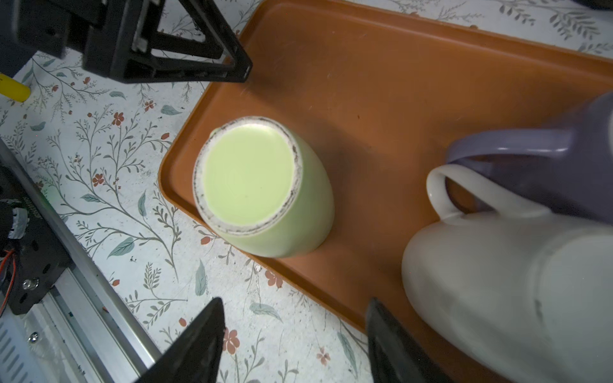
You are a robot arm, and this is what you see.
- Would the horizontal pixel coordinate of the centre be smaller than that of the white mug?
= yes
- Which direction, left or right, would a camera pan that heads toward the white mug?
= right
